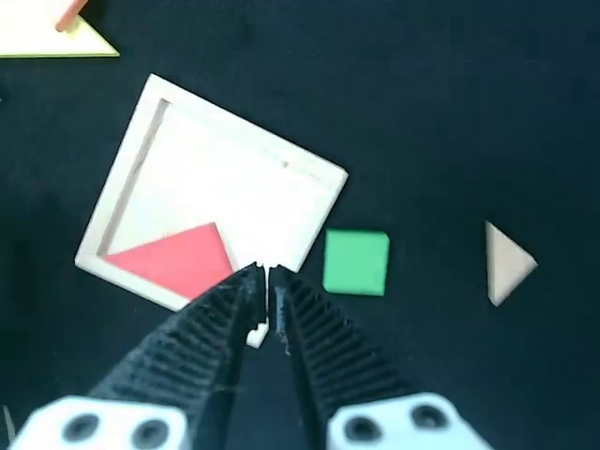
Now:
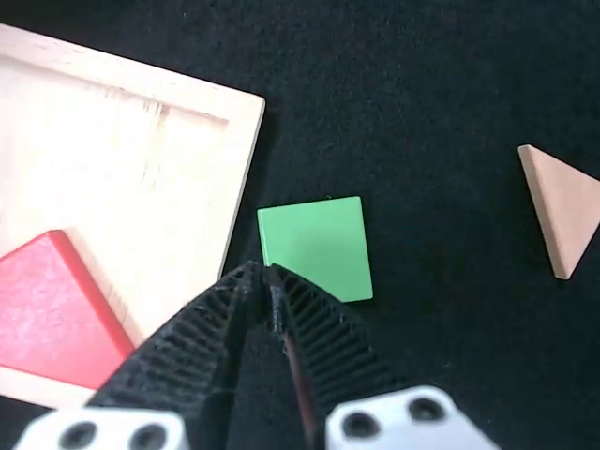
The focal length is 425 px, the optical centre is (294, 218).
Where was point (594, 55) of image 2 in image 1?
[544, 174]
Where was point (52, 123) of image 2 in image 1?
[218, 160]
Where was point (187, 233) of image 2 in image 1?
[283, 237]
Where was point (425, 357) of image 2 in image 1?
[404, 328]
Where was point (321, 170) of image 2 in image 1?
[367, 213]
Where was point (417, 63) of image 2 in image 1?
[436, 161]
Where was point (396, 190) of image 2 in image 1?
[408, 233]
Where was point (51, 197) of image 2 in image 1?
[210, 202]
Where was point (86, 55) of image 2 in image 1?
[246, 126]
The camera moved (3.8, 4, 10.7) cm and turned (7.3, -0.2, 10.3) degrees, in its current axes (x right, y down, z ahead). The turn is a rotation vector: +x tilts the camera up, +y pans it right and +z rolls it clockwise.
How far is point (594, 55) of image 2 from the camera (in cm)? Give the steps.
Match in image 1: (544, 174)
Lens distortion: small
With the camera's turn undone = (544, 174) rotated by (-7.3, 0.2, -10.3) degrees = (536, 184)
Disparity in y = 184 − 55 = 129 px
Pixels from centre = 184 − 218 = -34 px
Depth = (focal length × move down − pixels from centre × move ahead) ÷ disparity = (425 × 4 − (-34) × 10.7) ÷ 129 = (1700 − (-363.8)) ÷ 129 = 2063.8 ÷ 129 = 16.0 cm
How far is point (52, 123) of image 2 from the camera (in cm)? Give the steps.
Match in image 1: (218, 160)
Lens distortion: small
With the camera's turn undone = (218, 160) rotated by (-7.3, 0.2, -10.3) degrees = (216, 228)
Disparity in x = 216 − 52 = 164 px
Pixels from centre = 216 − 294 = -78 px
Depth = (focal length × move right − pixels from centre × move ahead) ÷ disparity = (425 × 3.8 − (-78) × 10.7) ÷ 164 = (1615 − (-834.6)) ÷ 164 = 2449.6 ÷ 164 = 14.9 cm
